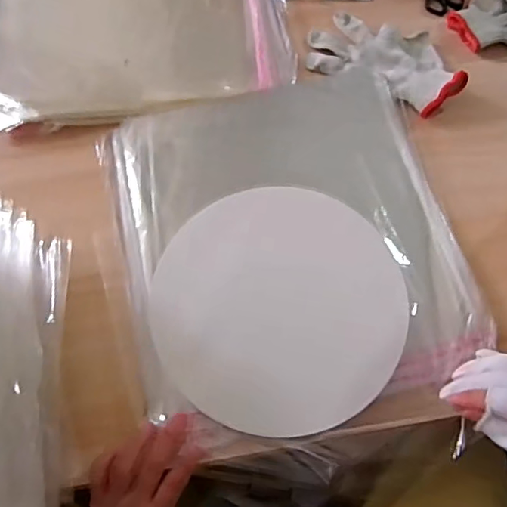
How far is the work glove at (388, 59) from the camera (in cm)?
63.7
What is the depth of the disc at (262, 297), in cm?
51.0
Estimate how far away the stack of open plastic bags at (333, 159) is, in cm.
53.7
